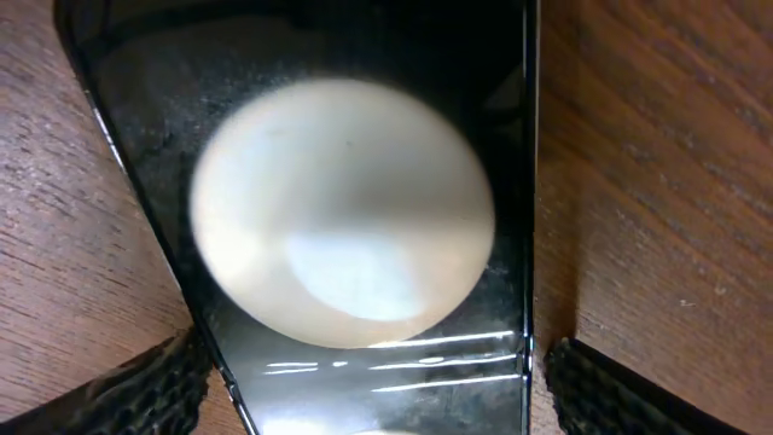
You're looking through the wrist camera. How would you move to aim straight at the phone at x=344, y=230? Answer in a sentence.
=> Getting the TCP in line with the phone at x=344, y=230 takes 0.6 centimetres left and 4.0 centimetres up.
